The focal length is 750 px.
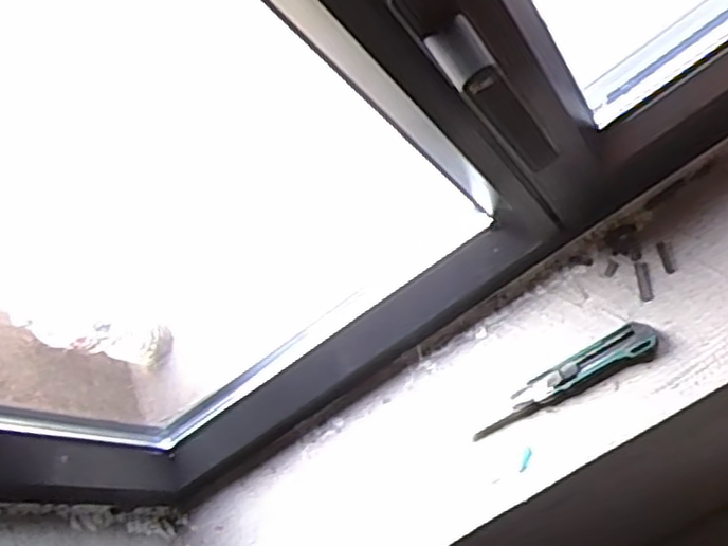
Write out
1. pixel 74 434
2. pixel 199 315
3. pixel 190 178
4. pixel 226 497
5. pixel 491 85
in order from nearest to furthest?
pixel 491 85 → pixel 74 434 → pixel 226 497 → pixel 199 315 → pixel 190 178

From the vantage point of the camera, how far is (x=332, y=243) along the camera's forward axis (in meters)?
1.324

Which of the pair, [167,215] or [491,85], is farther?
[167,215]

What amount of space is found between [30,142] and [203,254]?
294 millimetres

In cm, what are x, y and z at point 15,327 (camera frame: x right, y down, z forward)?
(-40.7, 6.4, 88.0)

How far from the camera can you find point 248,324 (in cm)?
118.0

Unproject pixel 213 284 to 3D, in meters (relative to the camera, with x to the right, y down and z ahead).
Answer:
(-0.231, 0.017, 1.155)

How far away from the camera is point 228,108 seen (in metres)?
1.315

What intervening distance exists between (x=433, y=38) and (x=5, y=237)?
2.497ft

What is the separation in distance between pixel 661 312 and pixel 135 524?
2.113 feet

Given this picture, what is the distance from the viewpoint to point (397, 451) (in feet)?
2.728

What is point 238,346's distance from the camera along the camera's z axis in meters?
1.154

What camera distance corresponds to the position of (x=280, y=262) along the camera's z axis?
49.63 inches

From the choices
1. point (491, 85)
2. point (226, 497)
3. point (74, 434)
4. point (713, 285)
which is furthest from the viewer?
point (226, 497)

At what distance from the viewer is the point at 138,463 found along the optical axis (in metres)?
0.883

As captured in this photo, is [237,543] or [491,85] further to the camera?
[237,543]

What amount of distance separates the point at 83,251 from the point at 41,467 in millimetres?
319

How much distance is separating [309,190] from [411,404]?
61.8 cm

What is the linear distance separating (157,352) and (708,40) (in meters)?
0.742

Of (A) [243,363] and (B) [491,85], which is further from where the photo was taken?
(A) [243,363]

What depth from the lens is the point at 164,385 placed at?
105.6 cm

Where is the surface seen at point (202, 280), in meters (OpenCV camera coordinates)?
(-0.244, 0.012, 1.138)

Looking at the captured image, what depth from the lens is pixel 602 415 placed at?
2.409 ft
